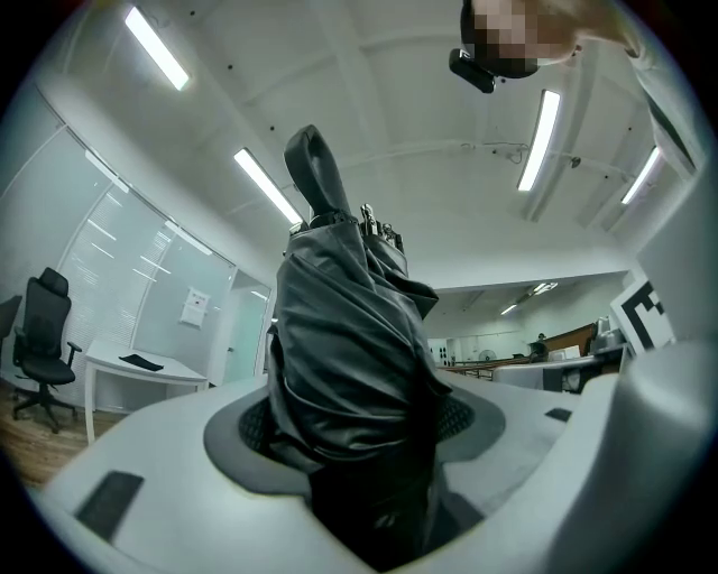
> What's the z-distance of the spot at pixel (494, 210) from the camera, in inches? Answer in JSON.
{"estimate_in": 107.5}
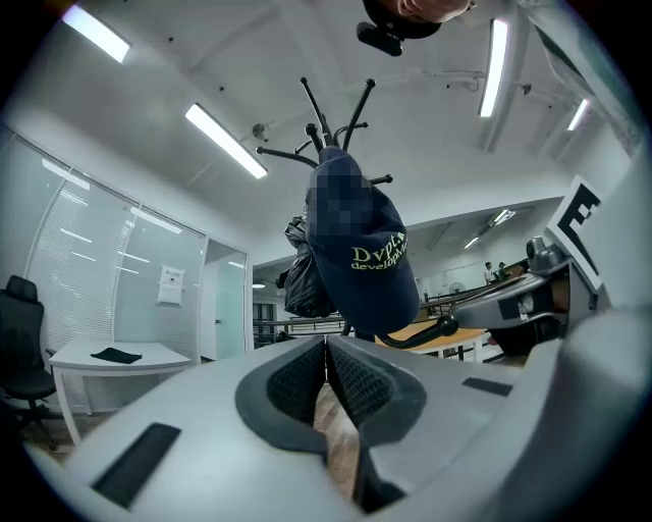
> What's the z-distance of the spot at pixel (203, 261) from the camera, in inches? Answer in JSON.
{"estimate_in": 84.1}
